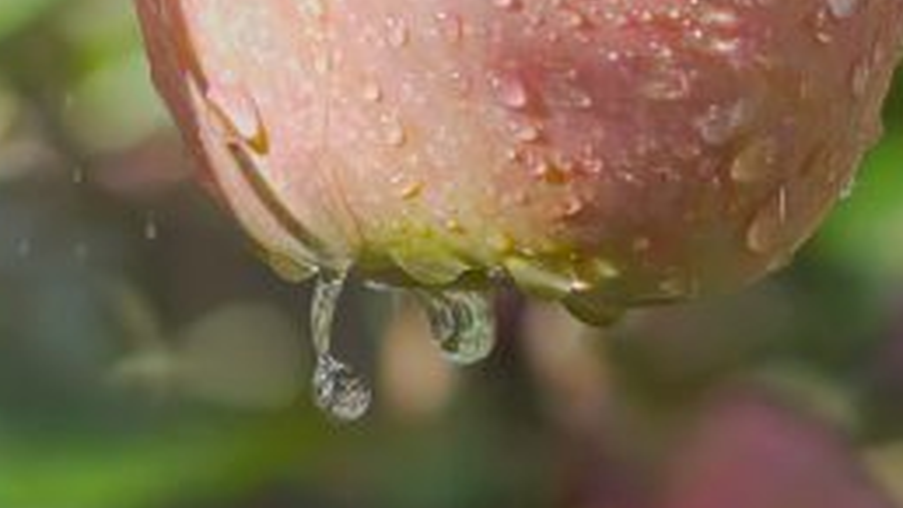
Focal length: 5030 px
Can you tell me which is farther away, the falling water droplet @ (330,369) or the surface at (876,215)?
Of the falling water droplet @ (330,369) and the surface at (876,215), the camera is farther from the surface at (876,215).
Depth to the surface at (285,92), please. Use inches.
The range from the camera to the surface at (285,92) is 17.1 inches.
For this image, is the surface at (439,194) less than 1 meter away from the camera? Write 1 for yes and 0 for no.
1
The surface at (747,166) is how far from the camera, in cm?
Measured from the camera, the surface at (747,166) is 43.5 centimeters away.
